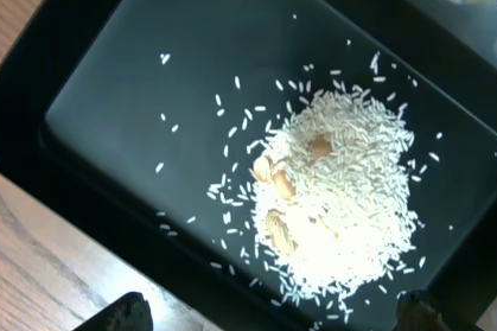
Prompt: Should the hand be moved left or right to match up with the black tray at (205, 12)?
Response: Left.

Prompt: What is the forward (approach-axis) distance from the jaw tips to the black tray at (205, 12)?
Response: ~169 millimeters.

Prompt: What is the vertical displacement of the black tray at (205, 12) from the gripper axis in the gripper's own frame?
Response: Up 59 millimeters.

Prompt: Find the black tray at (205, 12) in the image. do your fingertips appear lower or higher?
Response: Lower.

